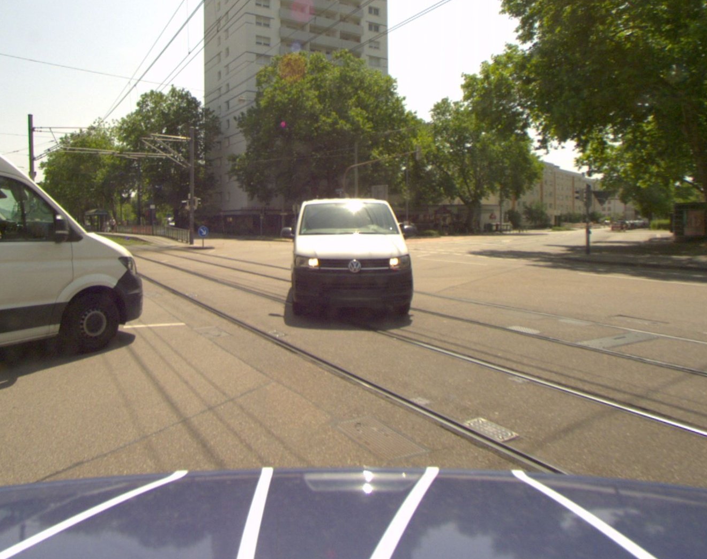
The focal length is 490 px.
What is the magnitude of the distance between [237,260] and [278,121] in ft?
107

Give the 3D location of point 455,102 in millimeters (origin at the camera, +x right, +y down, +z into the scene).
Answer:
(13355, -24707, 69119)

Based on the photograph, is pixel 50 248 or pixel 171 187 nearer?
pixel 50 248

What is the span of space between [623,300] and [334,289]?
6450 millimetres

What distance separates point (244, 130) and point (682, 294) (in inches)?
2243

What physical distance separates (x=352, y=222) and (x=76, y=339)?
577 centimetres

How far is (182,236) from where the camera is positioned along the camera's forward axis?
3634cm

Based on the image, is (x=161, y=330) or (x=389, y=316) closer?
(x=161, y=330)

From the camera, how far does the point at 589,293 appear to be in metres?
11.9

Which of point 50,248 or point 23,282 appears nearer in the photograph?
point 23,282

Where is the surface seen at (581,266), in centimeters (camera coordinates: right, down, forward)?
(784, -60, 1927)

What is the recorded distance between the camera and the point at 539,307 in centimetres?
992

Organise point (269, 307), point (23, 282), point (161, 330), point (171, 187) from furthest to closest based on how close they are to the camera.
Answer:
1. point (171, 187)
2. point (269, 307)
3. point (161, 330)
4. point (23, 282)

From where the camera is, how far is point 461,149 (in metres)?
66.8

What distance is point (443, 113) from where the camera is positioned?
73.0m

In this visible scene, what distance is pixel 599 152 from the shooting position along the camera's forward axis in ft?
135

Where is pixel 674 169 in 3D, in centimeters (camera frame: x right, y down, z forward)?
(2645, -966, 4635)

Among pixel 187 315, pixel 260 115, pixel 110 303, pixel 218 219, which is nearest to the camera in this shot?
pixel 110 303

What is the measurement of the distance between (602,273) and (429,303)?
890 cm

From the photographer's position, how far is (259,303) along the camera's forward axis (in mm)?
9647

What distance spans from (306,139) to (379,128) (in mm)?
9387

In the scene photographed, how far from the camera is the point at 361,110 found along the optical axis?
1904 inches

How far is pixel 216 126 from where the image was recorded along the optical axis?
66.8 meters
